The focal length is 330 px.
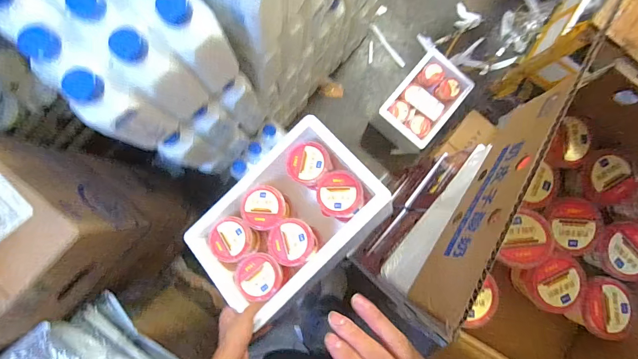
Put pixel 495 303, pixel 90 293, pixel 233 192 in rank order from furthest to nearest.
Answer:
pixel 90 293
pixel 233 192
pixel 495 303

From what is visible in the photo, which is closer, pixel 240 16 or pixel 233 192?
pixel 240 16

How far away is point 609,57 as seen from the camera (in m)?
0.961

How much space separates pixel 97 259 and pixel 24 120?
0.385 metres

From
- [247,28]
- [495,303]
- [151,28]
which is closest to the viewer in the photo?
[151,28]

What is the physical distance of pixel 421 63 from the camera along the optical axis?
1310 millimetres

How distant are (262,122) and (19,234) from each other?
0.638 metres

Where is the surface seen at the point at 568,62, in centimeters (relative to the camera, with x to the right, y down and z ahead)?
(82.9, -39.0, 109.6)

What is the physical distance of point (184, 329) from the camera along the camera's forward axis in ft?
3.403

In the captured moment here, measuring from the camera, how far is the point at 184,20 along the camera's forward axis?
40.7cm

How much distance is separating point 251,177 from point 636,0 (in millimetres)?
1162

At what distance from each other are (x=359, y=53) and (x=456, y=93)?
0.447 m

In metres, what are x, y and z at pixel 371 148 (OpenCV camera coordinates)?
(0.227, -0.136, 1.427)

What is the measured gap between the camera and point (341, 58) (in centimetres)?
131.1

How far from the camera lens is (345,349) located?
28.7cm

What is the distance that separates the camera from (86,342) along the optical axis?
0.647 m

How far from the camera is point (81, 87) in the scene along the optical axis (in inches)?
15.38

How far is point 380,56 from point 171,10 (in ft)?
3.878

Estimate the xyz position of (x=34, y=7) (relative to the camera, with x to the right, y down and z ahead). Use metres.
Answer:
(-0.356, -0.216, 0.412)

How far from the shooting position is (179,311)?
110.2cm

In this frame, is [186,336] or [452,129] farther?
[452,129]

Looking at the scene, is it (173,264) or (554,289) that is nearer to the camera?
(554,289)

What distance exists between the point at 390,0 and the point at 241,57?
1.156m
